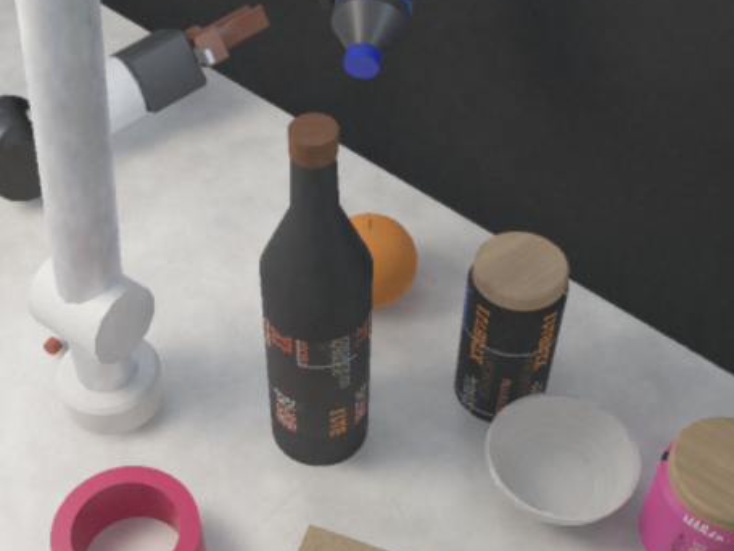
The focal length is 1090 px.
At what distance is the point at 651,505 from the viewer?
0.770 metres

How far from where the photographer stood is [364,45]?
0.917m

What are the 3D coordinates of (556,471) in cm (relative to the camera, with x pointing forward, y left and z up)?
(83.6, -14.0, -14.6)

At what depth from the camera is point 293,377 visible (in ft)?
2.493

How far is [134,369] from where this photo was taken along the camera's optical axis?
842mm

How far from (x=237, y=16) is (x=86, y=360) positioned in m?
0.444

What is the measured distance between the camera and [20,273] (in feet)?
3.171

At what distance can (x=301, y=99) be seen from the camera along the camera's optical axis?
1500 mm

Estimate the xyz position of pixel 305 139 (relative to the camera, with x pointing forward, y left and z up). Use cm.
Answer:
(63.5, 3.6, 7.9)

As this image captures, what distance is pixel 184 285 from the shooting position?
0.960m

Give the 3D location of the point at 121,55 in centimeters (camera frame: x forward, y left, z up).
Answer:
(102.9, 23.4, 21.0)

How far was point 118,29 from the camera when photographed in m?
1.223

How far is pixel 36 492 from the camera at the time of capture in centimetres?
81.4

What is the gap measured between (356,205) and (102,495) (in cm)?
39.1
